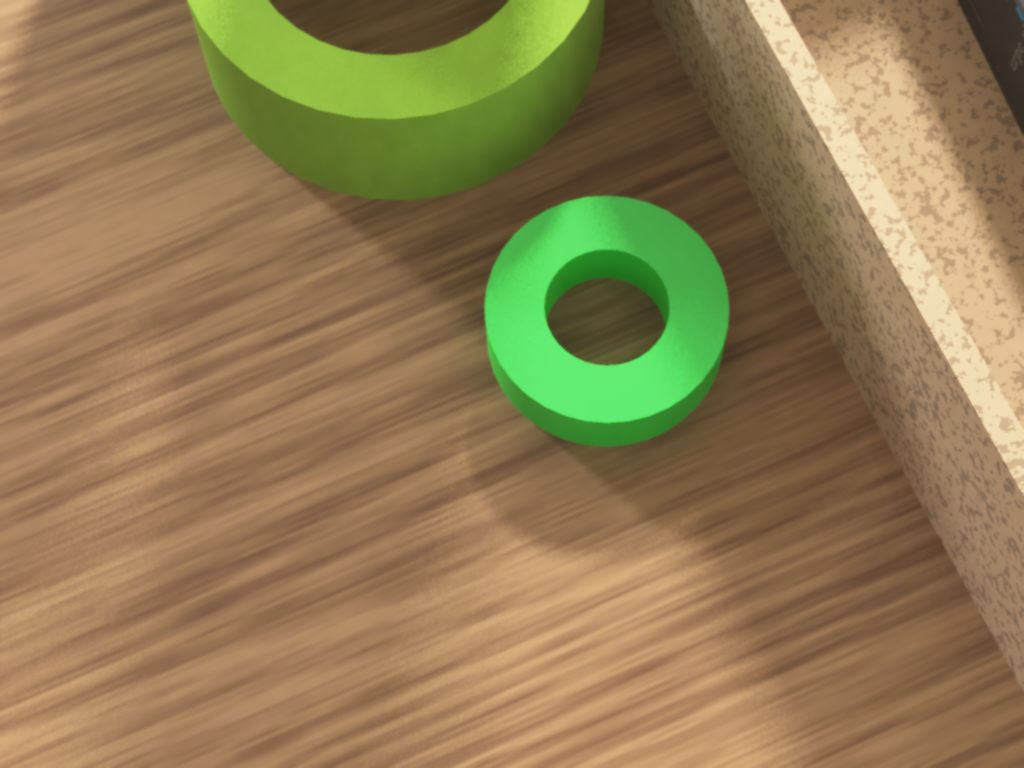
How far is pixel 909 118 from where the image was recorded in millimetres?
602

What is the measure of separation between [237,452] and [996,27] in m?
0.229

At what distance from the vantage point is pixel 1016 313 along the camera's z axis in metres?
0.582

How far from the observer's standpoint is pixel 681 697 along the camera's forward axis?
55.2 cm

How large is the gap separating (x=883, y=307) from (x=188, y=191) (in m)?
0.193

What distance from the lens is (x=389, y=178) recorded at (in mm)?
587

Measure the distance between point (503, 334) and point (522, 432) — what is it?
0.028m

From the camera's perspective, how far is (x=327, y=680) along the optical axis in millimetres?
555

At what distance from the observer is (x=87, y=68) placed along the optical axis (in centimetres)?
61.5

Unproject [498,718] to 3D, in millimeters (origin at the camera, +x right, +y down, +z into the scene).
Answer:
(-3, 83, 551)

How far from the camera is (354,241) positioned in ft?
1.955

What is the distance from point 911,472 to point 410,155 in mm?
151

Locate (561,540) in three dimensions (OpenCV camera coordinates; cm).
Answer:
(1.3, 4.0, 56.7)

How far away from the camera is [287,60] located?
0.561 meters

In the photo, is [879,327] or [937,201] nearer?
[879,327]

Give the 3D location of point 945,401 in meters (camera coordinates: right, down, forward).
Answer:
(0.100, 0.004, 0.515)

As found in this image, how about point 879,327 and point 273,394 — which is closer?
point 879,327

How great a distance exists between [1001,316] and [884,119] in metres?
0.064

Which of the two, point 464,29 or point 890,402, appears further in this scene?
point 464,29

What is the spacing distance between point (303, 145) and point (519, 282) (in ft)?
0.222

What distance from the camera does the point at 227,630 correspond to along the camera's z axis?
56.0 cm
